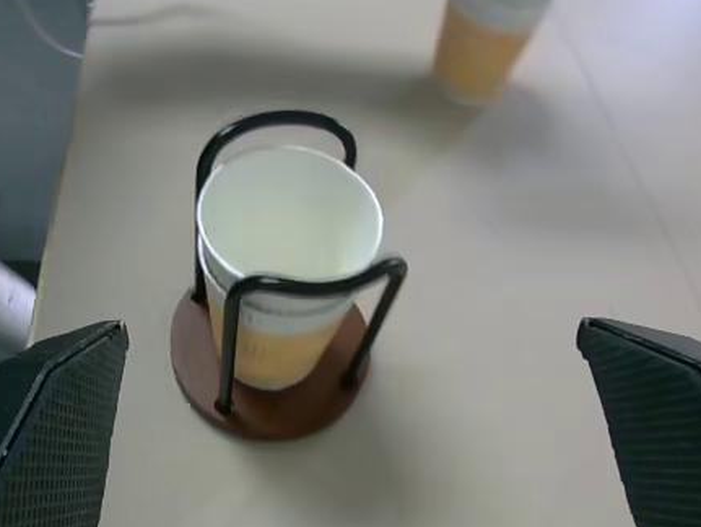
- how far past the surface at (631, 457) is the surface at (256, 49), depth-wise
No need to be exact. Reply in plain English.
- The front-to-back separation from the surface at (631, 457) back to the surface at (256, 49) is 38 centimeters.
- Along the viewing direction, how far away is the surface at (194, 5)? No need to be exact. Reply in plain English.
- The camera depth at the surface at (194, 5) is 50 centimeters.
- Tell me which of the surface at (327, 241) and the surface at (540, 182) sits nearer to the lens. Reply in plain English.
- Between the surface at (327, 241) and the surface at (540, 182), the one closer to the camera is the surface at (327, 241).
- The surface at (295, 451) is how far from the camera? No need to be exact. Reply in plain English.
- The surface at (295, 451) appears at a camera distance of 31 centimeters.
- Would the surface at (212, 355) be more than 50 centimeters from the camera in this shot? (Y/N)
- N
